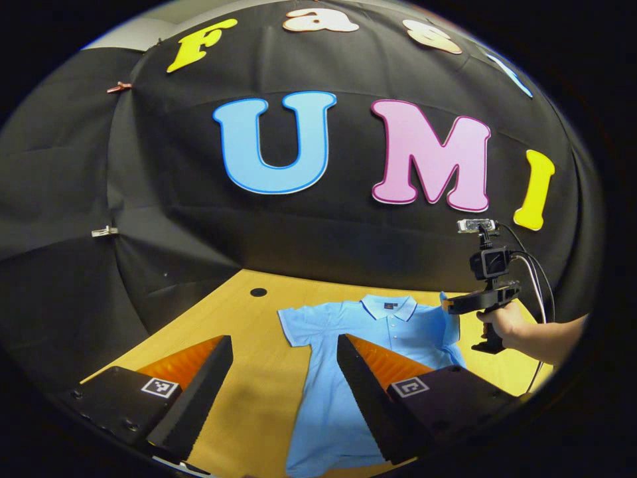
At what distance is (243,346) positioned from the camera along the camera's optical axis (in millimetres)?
379

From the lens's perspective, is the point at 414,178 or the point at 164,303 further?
the point at 164,303

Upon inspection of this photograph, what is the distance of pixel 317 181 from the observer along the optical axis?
0.515 meters

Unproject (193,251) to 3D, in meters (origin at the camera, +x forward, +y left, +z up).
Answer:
(0.654, 0.431, -0.047)

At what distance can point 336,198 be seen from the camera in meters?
0.527

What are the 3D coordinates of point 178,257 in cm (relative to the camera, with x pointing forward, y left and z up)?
(63.9, 49.1, -7.2)

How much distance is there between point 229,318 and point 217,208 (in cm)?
36.7

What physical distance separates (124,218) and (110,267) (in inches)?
8.42

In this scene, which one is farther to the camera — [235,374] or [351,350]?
[235,374]

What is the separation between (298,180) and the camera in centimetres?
51.6

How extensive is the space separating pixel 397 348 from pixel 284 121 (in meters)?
0.655

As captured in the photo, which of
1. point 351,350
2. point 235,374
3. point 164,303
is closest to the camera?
point 351,350

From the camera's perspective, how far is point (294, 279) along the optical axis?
692mm

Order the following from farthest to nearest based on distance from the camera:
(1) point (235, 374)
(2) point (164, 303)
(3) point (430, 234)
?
(2) point (164, 303) → (3) point (430, 234) → (1) point (235, 374)

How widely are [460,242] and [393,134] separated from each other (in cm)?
37.6

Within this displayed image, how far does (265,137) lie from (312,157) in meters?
0.137

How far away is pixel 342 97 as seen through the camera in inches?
16.53

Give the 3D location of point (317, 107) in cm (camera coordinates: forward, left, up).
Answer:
(43.6, -1.0, 36.5)

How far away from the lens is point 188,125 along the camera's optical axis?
48.1 cm

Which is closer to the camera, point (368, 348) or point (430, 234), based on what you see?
point (368, 348)

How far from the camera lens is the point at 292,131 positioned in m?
0.469

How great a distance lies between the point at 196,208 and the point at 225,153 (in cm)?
22.8

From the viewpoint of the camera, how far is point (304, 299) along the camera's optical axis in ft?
1.906
